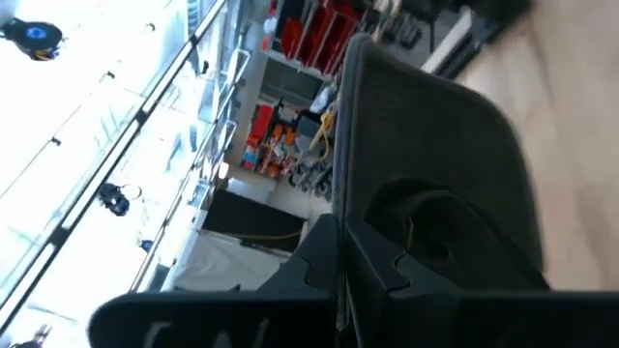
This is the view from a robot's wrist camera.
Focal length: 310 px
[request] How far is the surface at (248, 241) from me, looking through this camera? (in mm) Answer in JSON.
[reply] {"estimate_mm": 4547}
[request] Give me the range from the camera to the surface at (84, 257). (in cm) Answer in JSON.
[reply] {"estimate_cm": 328}
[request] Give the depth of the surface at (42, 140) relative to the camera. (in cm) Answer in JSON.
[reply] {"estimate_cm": 272}
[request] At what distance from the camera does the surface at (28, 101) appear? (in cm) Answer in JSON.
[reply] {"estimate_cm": 257}
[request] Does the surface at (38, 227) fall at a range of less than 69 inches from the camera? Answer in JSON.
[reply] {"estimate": false}
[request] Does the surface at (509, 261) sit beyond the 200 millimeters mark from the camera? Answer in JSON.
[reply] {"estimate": false}
